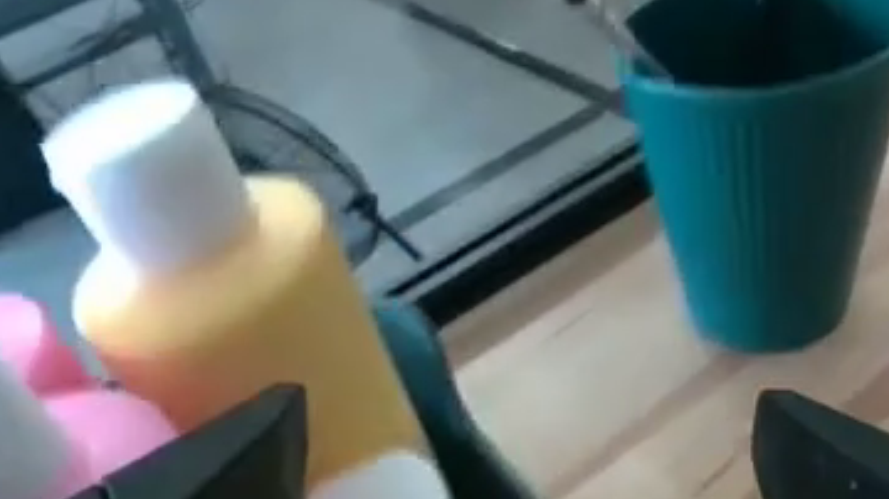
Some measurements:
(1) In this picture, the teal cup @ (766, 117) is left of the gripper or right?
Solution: right
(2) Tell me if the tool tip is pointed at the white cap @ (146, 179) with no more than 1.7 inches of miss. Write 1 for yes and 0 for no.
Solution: 0
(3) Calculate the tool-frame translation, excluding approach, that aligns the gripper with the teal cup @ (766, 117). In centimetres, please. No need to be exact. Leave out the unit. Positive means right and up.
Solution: 7, 3
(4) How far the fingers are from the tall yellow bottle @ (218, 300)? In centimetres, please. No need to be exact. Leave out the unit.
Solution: 6
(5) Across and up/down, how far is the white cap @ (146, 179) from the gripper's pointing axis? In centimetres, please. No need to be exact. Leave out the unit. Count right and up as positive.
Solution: -6, 3
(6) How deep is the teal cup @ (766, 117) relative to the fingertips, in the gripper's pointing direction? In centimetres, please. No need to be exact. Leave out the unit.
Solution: 11
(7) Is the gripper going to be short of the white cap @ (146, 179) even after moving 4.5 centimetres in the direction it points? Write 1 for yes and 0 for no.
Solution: 0
